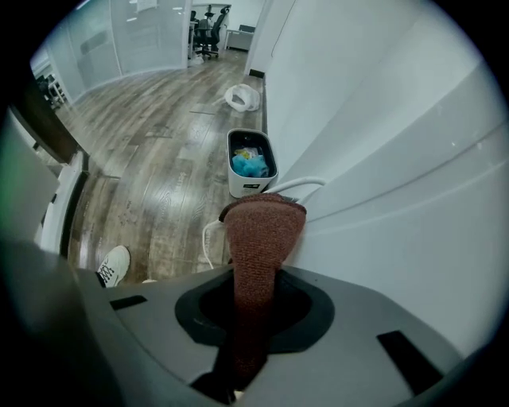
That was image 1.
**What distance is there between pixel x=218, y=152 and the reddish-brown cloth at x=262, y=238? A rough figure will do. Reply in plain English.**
Estimated: 629 millimeters.

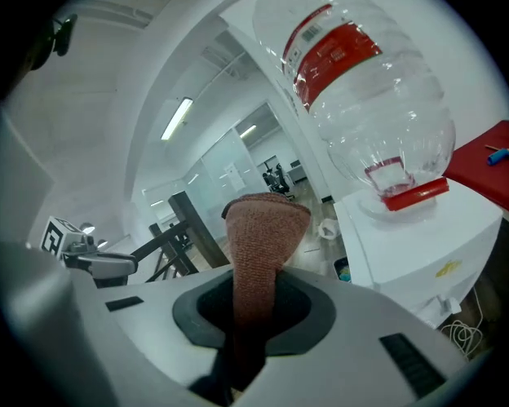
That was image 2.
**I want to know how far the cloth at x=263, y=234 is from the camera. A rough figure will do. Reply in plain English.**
81 millimeters from the camera.

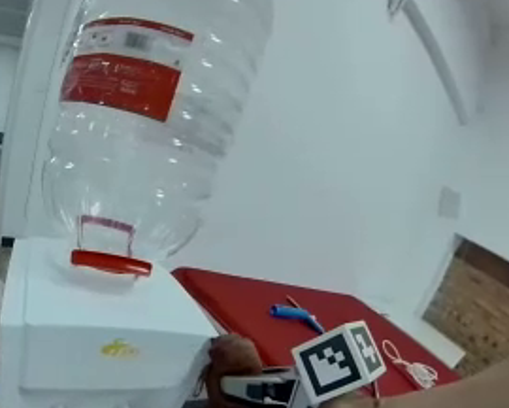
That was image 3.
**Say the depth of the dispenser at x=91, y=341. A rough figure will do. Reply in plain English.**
Looks like 249 millimeters.

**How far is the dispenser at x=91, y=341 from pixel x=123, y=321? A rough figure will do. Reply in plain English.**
Estimated: 44 millimeters.

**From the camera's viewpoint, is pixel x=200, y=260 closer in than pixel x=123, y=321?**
no

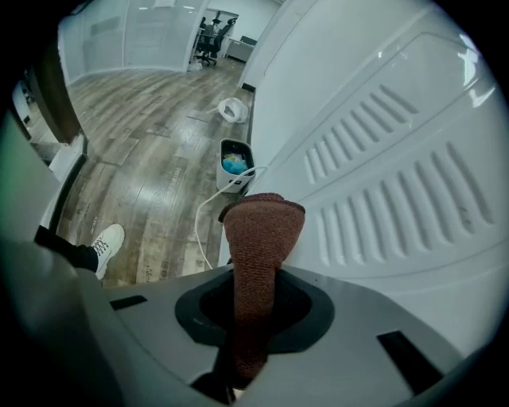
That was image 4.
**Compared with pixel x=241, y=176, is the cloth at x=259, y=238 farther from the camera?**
no

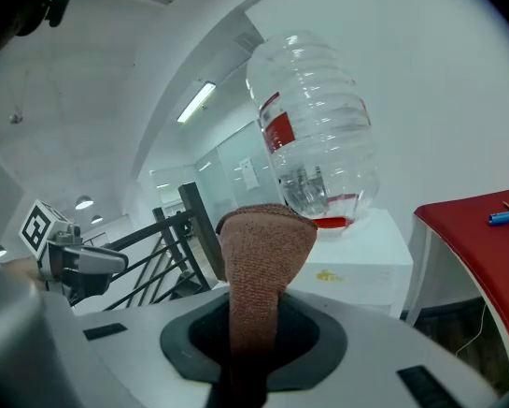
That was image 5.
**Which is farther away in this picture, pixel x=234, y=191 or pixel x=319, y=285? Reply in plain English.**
I think pixel x=234, y=191.

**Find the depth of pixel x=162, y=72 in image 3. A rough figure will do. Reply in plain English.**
Roughly 288 millimeters from the viewpoint.

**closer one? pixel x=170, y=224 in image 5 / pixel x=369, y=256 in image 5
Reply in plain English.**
Pixel x=369, y=256 in image 5 is closer.

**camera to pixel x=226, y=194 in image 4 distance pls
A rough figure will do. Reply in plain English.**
Around 661 millimeters.

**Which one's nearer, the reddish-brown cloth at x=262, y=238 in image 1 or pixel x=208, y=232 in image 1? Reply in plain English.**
That would be the reddish-brown cloth at x=262, y=238 in image 1.

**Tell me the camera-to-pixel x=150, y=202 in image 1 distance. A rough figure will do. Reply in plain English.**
That's 422 millimeters.

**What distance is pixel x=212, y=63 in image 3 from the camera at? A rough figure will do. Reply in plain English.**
Roughly 319 millimeters from the viewpoint.

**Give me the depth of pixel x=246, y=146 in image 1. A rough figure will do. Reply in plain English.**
It's 484 millimeters away.

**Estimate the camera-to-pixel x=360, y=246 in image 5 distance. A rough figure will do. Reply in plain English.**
216 millimeters from the camera.

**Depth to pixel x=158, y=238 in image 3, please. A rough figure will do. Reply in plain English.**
That's 339 millimeters.

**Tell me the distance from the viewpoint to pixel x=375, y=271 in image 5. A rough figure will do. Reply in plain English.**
About 174 millimeters from the camera.

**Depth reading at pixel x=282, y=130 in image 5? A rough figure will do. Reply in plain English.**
251 millimeters, roughly.

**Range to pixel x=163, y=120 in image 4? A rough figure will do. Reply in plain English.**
Close to 656 millimeters.

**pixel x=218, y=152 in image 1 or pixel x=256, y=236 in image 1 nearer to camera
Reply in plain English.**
That would be pixel x=256, y=236 in image 1.

